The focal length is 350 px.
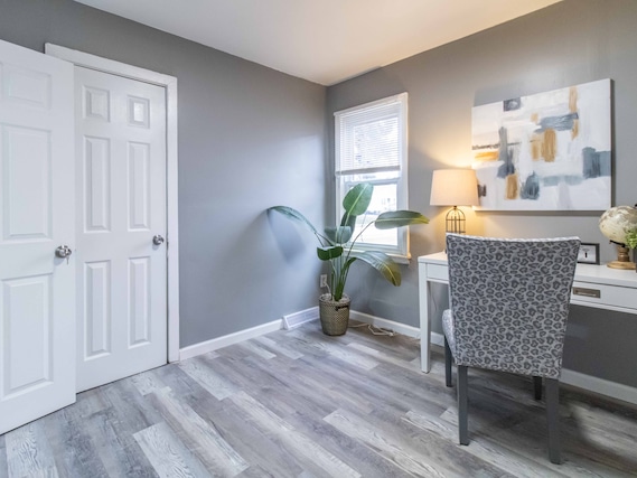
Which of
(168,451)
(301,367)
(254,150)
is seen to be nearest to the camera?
(168,451)

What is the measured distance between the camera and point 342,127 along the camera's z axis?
354cm

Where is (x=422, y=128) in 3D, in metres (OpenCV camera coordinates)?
(0.86, -0.92, 2.95)

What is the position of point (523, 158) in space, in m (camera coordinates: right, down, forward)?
(1.38, -0.54, 2.42)

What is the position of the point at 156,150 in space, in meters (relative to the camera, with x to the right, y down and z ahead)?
(-1.13, -0.61, 2.39)

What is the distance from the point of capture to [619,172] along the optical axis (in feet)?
6.91

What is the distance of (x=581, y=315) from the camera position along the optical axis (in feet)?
7.40

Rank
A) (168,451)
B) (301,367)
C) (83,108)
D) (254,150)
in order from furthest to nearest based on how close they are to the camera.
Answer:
(254,150) > (301,367) > (83,108) > (168,451)

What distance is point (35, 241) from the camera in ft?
5.86

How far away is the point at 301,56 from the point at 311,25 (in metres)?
0.51

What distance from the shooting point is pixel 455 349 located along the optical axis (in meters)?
1.76

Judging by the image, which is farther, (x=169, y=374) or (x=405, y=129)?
(x=405, y=129)

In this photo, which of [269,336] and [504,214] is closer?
[504,214]

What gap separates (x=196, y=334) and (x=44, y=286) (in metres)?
1.12

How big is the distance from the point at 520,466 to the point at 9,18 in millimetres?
3366

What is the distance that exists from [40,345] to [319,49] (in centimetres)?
275

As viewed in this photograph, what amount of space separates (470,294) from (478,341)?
24cm

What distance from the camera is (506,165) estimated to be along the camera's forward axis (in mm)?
2491

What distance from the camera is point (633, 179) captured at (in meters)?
2.06

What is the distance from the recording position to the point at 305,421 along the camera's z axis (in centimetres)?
187

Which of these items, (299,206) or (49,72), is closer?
(49,72)

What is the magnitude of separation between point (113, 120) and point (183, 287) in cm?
123

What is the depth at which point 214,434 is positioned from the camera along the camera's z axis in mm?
1739
